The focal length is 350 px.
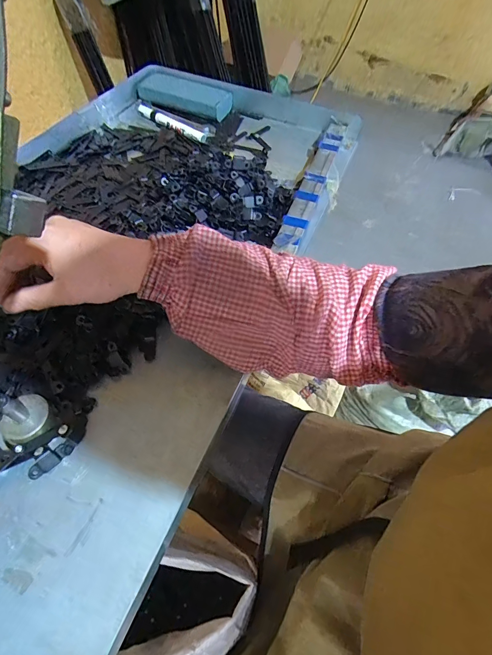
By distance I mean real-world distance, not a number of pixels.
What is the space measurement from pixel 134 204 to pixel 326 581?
0.485 m

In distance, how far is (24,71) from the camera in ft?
3.629

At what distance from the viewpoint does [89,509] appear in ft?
0.905

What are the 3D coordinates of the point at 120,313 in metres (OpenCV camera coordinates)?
(-0.127, -0.014, 0.357)

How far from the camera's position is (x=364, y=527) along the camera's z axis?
15.21 inches

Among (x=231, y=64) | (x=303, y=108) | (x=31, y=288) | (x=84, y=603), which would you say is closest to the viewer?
(x=84, y=603)

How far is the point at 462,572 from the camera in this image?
0.195 meters

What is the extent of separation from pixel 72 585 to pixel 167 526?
0.072m

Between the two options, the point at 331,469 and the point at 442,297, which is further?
the point at 331,469

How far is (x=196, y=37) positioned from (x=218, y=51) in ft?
0.295

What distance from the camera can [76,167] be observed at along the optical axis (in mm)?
488

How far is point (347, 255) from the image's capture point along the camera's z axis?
67.67 inches

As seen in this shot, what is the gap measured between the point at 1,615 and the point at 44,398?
0.152m

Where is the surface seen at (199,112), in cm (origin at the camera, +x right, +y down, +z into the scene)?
(-7.8, -36.2, 59.5)

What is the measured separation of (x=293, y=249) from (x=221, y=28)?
1563 millimetres

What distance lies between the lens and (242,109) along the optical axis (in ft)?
2.024

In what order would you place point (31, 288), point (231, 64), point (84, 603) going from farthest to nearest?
1. point (231, 64)
2. point (31, 288)
3. point (84, 603)

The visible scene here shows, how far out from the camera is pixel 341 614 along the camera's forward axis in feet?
1.136

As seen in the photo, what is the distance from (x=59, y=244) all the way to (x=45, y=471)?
0.184 metres

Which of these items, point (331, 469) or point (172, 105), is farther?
point (172, 105)

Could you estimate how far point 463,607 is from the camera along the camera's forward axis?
0.618 ft

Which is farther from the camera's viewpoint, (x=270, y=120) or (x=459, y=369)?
(x=270, y=120)

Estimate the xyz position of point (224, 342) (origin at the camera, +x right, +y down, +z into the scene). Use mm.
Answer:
(-20, 14, 324)
